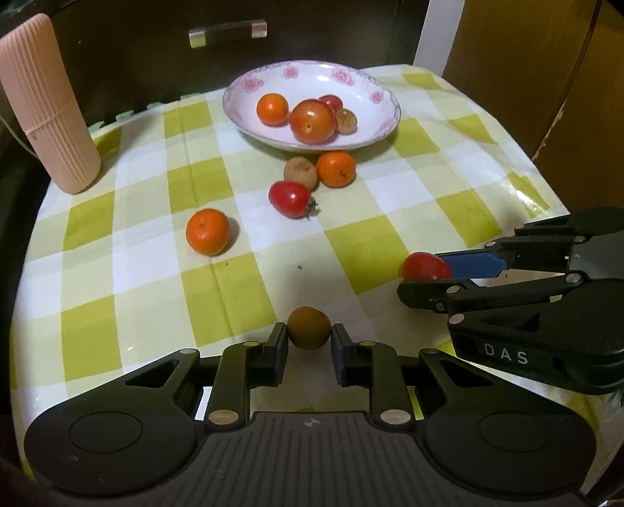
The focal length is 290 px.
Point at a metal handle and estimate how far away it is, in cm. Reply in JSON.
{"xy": [228, 33], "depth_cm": 24.8}
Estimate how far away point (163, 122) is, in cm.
28.3
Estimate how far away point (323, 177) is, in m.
0.24
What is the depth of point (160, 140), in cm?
26.8
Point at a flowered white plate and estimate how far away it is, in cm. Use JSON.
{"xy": [374, 116], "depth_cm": 28.8}
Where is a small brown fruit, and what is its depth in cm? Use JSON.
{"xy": [308, 327], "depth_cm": 14.7}
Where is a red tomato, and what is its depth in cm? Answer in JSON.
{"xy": [290, 199], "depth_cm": 21.5}
